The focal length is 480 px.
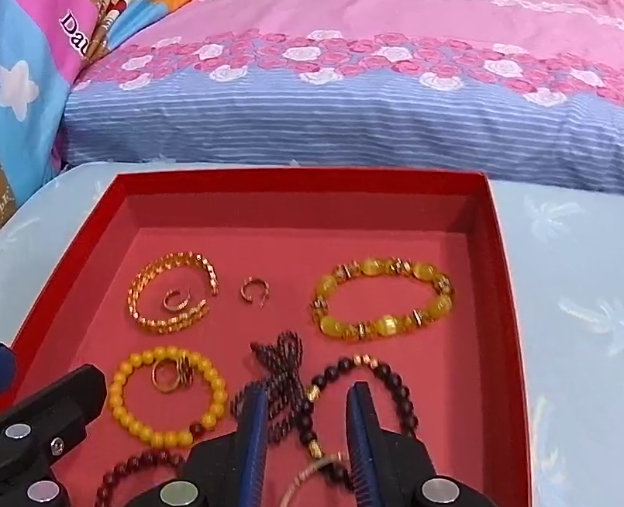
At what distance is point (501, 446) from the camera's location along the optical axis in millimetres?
182

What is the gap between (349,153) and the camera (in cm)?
40.7

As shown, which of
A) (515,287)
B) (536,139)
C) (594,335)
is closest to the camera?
(594,335)

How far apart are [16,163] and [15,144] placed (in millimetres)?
18

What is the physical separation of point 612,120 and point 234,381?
1.162 feet

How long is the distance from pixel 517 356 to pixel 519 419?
0.027m

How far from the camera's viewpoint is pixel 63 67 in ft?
1.482

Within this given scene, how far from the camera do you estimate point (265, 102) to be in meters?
0.399

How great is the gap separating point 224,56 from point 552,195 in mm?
343

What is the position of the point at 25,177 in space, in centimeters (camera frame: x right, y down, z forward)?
(-27.9, -7.8, 40.7)

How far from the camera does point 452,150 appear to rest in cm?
37.2

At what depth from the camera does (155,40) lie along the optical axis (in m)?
0.541

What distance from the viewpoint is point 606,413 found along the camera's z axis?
0.199m

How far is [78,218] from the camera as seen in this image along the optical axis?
1.192ft

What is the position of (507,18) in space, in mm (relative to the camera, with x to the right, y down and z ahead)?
(244, -298, 517)

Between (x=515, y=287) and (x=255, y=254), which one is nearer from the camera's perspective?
(x=515, y=287)

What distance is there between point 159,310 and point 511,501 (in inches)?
8.65

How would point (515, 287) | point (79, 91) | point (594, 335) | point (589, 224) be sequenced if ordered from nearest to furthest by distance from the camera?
point (594, 335), point (515, 287), point (589, 224), point (79, 91)

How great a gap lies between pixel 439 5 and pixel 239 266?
47.0cm

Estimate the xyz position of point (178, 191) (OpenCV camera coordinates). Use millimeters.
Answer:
(-88, -42, 310)

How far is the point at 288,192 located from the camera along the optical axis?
0.976ft

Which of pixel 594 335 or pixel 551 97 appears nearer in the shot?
pixel 594 335

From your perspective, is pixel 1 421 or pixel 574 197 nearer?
pixel 1 421
